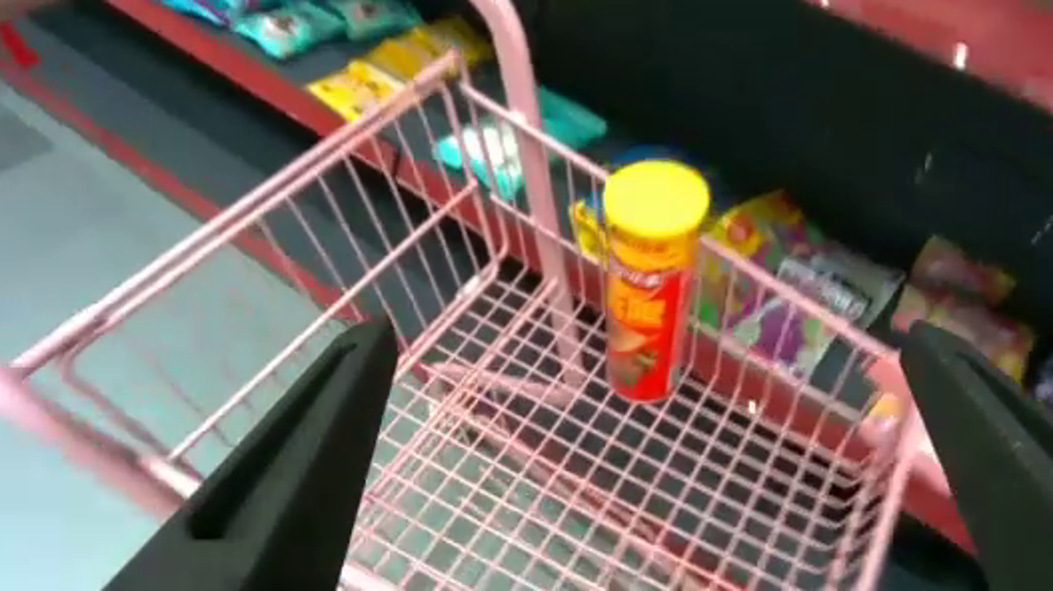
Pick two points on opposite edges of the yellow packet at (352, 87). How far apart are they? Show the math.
Physical size ≈ 9.1 cm
Edge pixels: (326, 105), (378, 71)
Apparent size = √((378 - 326)² + (105 - 71)²) = 62 px
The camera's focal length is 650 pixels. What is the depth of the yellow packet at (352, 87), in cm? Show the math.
Distance = focal length · physical size / apparent size = 650 · 9.1 / 62 = 95.4 cm
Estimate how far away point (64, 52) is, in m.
1.528
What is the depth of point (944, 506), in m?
0.667
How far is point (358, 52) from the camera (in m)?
0.946
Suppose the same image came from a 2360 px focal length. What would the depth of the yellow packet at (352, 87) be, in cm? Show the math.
Distance = focal length · physical size / apparent size = 2360 · 9.1 / 62 = 346.4 cm
